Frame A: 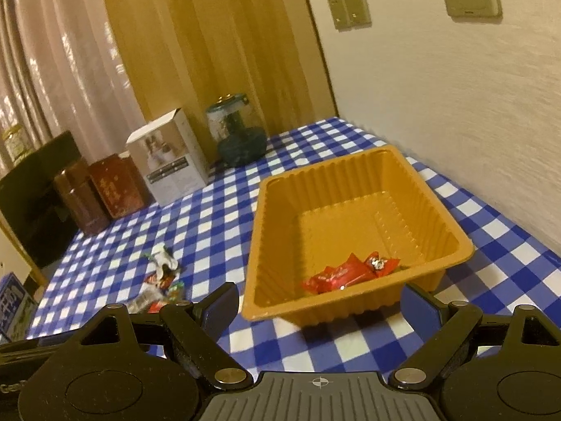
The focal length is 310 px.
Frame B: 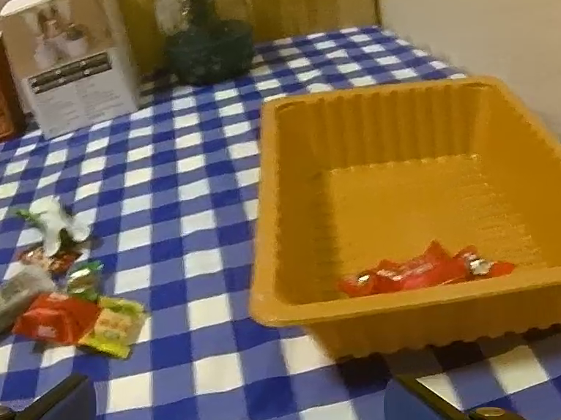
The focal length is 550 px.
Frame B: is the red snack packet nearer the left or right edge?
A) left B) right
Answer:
A)
